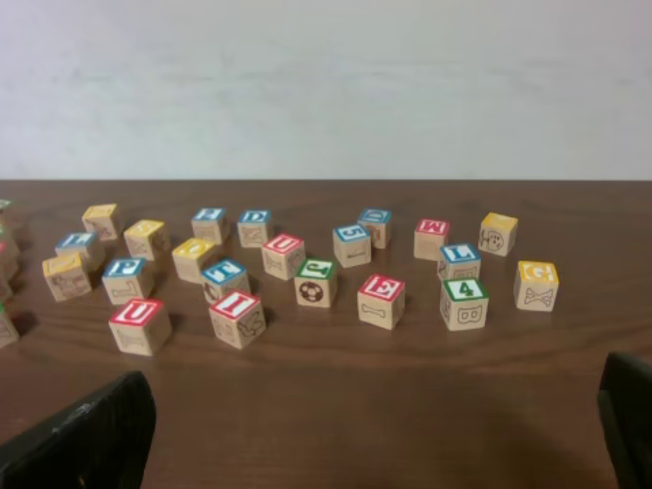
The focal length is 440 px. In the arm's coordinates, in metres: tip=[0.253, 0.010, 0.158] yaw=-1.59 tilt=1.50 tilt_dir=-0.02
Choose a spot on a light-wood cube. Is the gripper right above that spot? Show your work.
Light-wood cube: at (141, 328)
Going straight down, the gripper lands: below the picture
Offset right in the picture: about -0.169 m
Offset up in the picture: about 0.185 m
Picture right, in the arm's axes = (cos(yaw), sin(yaw)) = (cos(-1.59), sin(-1.59)) = (-0.019, -1.000)
Picture up, in the arm's axes = (-sin(yaw), cos(yaw)) = (1.000, -0.019)
Move = offset right * picture right + offset up * picture up = -0.169 * (-0.019, -1.000) + 0.185 * (1.000, -0.019) = (0.188, 0.165) m
Target = tip + move = (0.253, 0.010) + (0.188, 0.165) = (0.441, 0.175) m
Length of the move = sqrt(0.188^2 + 0.165^2) = 0.250 m
Lined up (within 0.02 m)? 0.250 >= 0.02, so no
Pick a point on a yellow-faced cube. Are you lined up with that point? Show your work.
Yellow-faced cube: at (497, 232)
Going straight down, the gripper lands: below the picture
Offset right in the picture: about 0.127 m
Offset up in the picture: about 0.323 m
Picture right, in the arm's axes = (cos(yaw), sin(yaw)) = (cos(-1.59), sin(-1.59)) = (-0.019, -1.000)
Picture up, in the arm's axes = (-sin(yaw), cos(yaw)) = (1.000, -0.019)
Move = offset right * picture right + offset up * picture up = 0.127 * (-0.019, -1.000) + 0.323 * (1.000, -0.019) = (0.321, -0.133) m
Target = tip + move = (0.253, 0.010) + (0.321, -0.133) = (0.574, -0.123) m
Length of the move = sqrt(0.321^2 + (-0.133)^2) = 0.347 m
Lined up (within 0.02 m)? 0.347 >= 0.02, so no
